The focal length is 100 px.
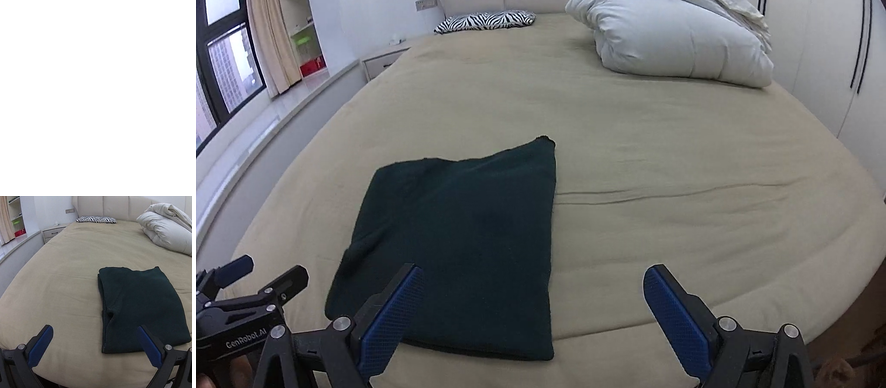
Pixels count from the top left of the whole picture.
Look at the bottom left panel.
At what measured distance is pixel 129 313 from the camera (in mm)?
225

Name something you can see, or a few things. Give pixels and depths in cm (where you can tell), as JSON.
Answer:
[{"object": "beige bed sheet", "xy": [64, 283], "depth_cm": 30.8}, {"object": "dark green garment", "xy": [140, 308], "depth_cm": 23.5}, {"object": "zebra-print pillow", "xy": [96, 219], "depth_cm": 119.6}, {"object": "rolled white duvet", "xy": [172, 230]}]

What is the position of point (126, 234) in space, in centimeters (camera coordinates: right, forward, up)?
(26.3, 73.2, 48.3)

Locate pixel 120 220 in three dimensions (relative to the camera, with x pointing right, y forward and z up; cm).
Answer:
(42.9, 139.2, 122.9)

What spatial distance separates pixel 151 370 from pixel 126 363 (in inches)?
2.44

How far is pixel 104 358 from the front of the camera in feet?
0.552

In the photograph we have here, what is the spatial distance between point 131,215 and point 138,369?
76.64 inches

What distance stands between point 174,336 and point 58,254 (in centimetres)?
54.8

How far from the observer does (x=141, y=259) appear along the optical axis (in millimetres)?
423

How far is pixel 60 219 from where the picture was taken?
1.567 m

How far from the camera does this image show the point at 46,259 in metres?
0.417

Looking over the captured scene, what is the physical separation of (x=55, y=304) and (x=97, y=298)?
0.115 meters

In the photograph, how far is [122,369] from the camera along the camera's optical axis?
0.492 feet

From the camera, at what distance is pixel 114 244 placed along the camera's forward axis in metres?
0.531

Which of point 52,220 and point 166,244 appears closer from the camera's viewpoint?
point 166,244

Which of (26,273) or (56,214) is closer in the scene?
(26,273)

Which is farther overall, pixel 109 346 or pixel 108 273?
pixel 108 273

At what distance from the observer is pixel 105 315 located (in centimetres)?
22.3
